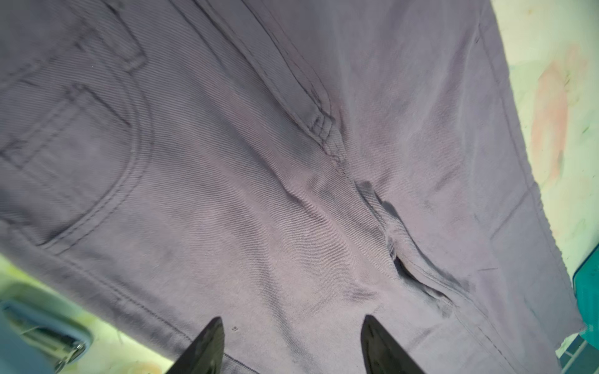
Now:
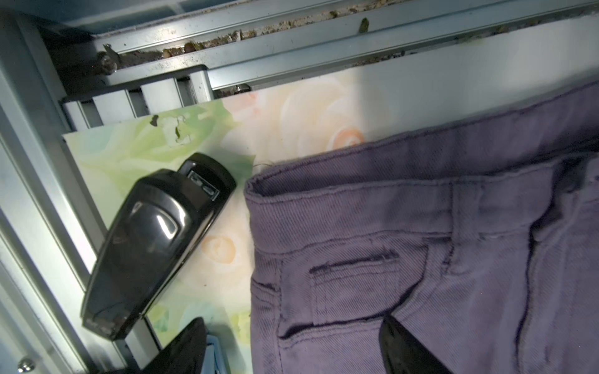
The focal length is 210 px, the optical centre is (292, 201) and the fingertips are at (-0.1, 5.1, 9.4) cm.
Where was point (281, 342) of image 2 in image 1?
[51, 248]
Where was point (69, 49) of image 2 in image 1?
out of view
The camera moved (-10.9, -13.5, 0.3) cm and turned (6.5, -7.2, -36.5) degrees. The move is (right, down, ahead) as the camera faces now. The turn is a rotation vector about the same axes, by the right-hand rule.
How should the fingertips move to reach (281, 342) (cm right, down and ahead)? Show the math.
In image 1: (51, 248)
Lens distortion: small
Without the rotation = (51, 248) rotated by (-6.5, 7.2, 36.5) degrees = (115, 137)
Parallax in y = 137 - 342 = -205 px
Pixels from centre = 137 - 201 = -64 px
Depth = (focal length · move down - pixels from centre · move ahead) / parallax = (210 · (-13.5) - (-64) · 0.3) / (-205) = (-2835 - (-19.2)) / (-205) = -2815.8 / (-205) = 13.7 cm
Right of the camera ≈ -0.7 cm
Down from the camera ≈ 8.6 cm
From the fingertips = (right, down, depth) - fingertips = (-0.7, 8.6, 13.7) - (-0.1, 5.1, 9.4) = (-0.6, 3.5, 4.3) cm
Between the fingers? no
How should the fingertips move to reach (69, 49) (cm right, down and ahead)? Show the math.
In image 1: out of view, so can't triangulate
Depth ≈ 13.3 cm
Right of the camera ≈ -14.1 cm
Down from the camera ≈ -9.1 cm
From the fingertips = (right, down, depth) - fingertips = (-14.1, -9.1, 13.3) - (-0.1, 5.1, 9.4) = (-14.0, -14.2, 3.9) cm
Between the fingers? no
